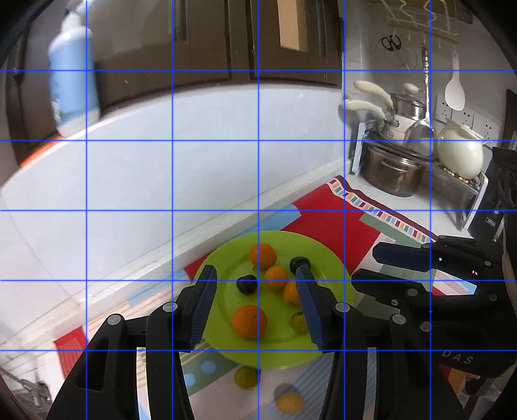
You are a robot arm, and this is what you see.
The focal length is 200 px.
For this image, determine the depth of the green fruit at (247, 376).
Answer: Approx. 15.8 cm
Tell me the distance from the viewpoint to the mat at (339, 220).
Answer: Approx. 37.9 cm
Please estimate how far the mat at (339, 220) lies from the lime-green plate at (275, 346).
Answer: Approx. 27.7 cm
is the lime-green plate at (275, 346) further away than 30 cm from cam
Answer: No
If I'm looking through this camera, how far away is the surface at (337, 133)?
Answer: Approx. 44.0 cm
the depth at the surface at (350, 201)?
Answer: Approx. 42.9 cm
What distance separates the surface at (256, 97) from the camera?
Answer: Approx. 25.2 cm
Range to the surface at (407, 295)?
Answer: Approx. 8.6 cm
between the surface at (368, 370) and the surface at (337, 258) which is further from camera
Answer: The surface at (337, 258)
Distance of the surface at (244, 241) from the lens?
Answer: Approx. 32.1 cm
